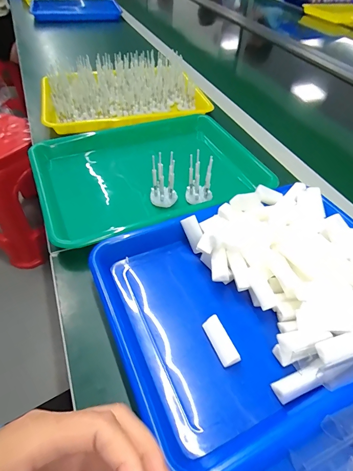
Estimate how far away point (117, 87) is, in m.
0.589
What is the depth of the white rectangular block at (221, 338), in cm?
29.1
